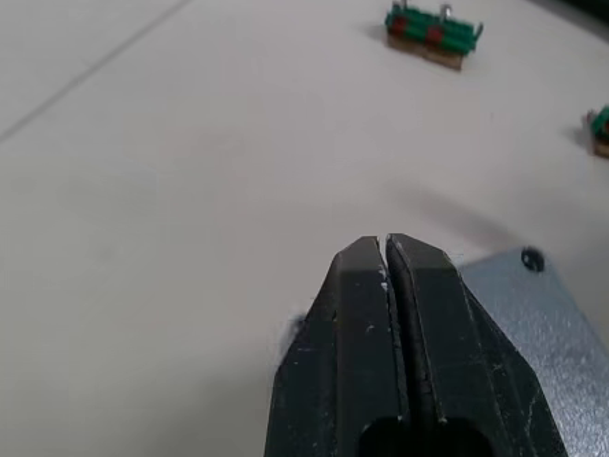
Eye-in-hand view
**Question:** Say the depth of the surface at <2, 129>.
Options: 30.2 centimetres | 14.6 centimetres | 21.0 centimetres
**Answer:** 21.0 centimetres

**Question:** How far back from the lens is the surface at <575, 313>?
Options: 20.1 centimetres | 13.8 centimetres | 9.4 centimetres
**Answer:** 13.8 centimetres

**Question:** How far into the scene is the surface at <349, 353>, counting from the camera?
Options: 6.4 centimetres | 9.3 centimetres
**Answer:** 6.4 centimetres

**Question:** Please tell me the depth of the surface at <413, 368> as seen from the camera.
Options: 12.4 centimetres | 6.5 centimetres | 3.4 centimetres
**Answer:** 6.5 centimetres

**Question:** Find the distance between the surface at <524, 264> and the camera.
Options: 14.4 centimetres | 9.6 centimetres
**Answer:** 14.4 centimetres

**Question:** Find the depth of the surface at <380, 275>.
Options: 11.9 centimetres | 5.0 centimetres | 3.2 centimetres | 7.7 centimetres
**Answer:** 7.7 centimetres

